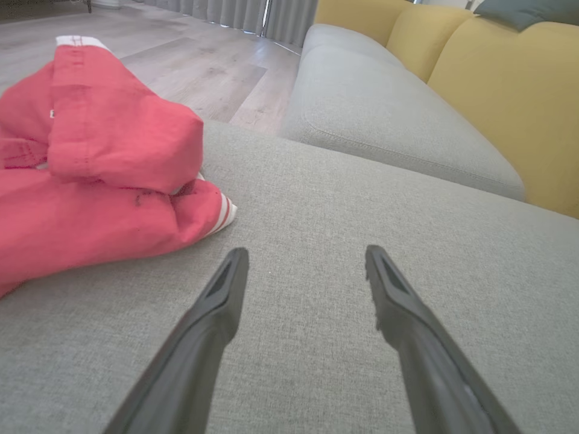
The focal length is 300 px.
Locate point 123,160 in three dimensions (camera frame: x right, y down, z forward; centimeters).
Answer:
(-9.3, -3.2, 17.1)

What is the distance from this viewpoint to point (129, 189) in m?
0.181

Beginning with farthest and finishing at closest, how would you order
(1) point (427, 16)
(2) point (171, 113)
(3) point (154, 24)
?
(3) point (154, 24) > (1) point (427, 16) > (2) point (171, 113)

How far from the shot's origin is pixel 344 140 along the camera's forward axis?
581 mm

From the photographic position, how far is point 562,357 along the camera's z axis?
7.89 inches

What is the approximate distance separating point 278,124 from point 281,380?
4.562ft

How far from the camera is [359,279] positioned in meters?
0.222

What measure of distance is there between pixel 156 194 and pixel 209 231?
0.043 metres

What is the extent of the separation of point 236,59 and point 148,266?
2.373 meters

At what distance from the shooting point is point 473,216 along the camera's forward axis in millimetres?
338

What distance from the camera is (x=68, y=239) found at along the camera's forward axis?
0.160 meters

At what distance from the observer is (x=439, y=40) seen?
141.9cm

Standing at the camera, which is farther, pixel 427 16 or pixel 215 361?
pixel 427 16

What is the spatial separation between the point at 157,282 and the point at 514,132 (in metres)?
0.941

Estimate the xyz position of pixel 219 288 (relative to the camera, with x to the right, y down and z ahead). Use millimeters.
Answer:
(-20, 21, 86)

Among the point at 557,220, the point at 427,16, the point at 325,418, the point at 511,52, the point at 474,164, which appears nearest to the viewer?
the point at 325,418

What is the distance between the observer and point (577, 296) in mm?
257

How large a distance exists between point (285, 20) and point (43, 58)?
8.222 feet

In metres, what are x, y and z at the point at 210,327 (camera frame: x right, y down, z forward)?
(-0.020, 0.028, 0.073)

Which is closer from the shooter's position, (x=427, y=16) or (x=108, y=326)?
(x=108, y=326)

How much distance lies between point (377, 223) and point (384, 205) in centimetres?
3.9

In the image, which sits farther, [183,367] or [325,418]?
[325,418]

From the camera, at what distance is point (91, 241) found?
163 mm
